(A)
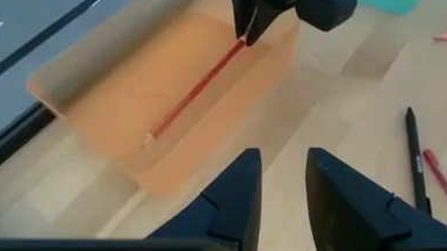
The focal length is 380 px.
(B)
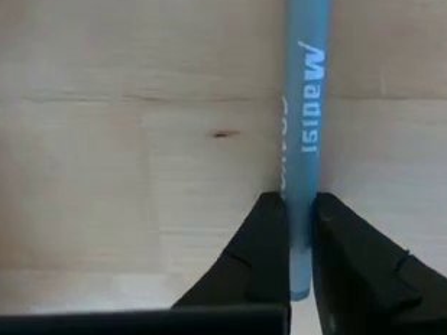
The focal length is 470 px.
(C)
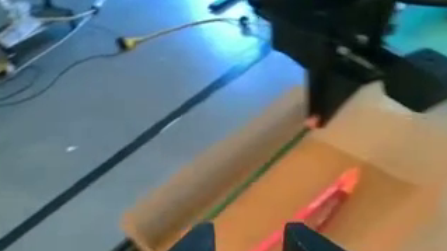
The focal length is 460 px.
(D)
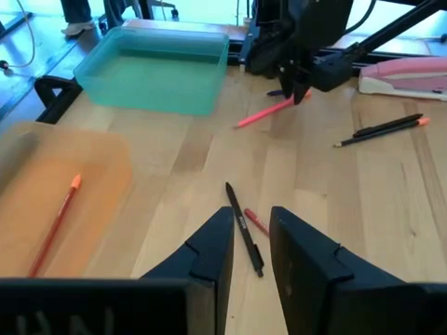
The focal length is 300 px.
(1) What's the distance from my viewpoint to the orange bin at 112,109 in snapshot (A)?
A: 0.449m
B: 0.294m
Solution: A: 0.449m
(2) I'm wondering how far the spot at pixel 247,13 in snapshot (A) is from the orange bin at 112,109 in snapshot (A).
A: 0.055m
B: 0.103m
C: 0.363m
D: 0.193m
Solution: D: 0.193m
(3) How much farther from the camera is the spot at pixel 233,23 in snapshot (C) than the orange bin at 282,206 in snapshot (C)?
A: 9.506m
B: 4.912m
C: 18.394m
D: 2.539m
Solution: D: 2.539m
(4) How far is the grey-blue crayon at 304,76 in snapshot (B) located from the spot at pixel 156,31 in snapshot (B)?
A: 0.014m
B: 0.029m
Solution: B: 0.029m
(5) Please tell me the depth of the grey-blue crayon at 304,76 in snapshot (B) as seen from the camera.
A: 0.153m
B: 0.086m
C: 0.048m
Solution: B: 0.086m
